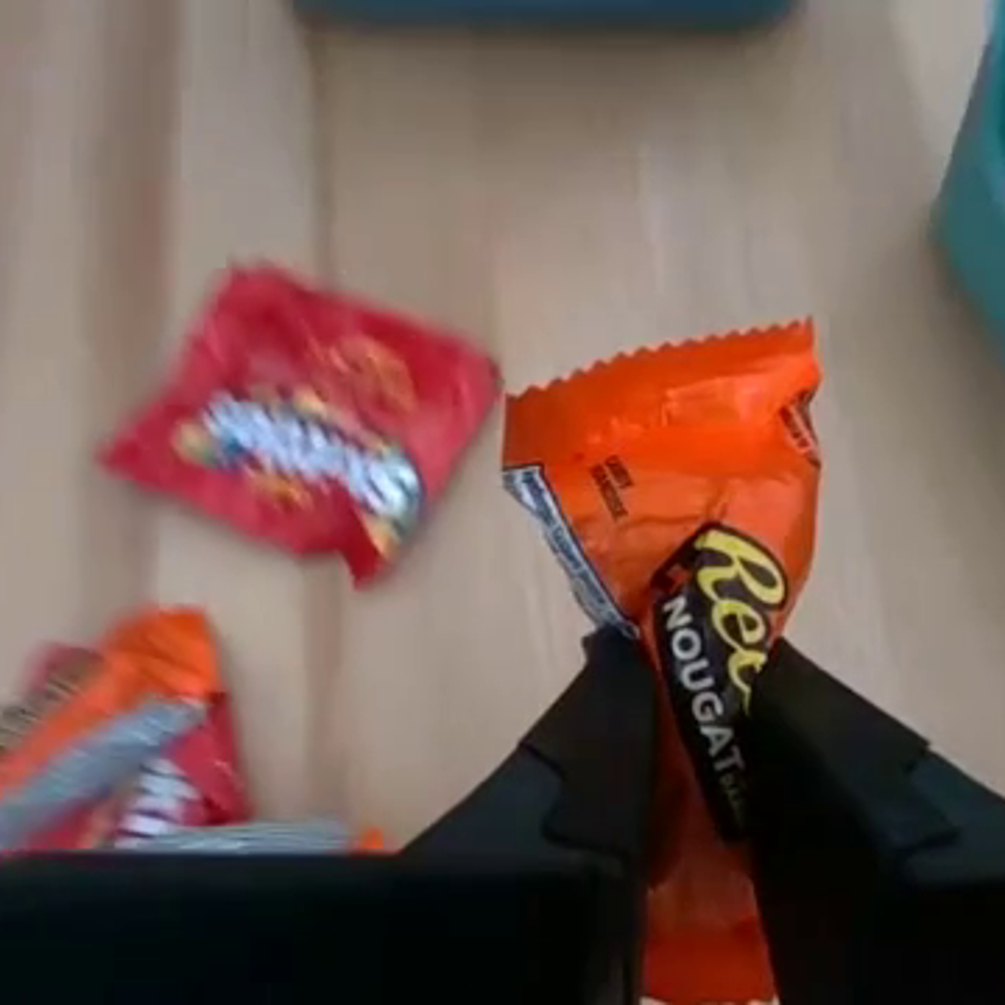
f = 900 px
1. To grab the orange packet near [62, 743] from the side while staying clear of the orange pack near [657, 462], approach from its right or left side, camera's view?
left
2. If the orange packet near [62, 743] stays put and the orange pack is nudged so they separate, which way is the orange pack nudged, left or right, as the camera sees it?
right
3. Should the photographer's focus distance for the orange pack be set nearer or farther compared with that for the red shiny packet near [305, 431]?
nearer
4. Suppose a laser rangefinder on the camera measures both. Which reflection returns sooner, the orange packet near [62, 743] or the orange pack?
the orange pack
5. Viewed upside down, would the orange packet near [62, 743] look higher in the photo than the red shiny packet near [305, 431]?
yes
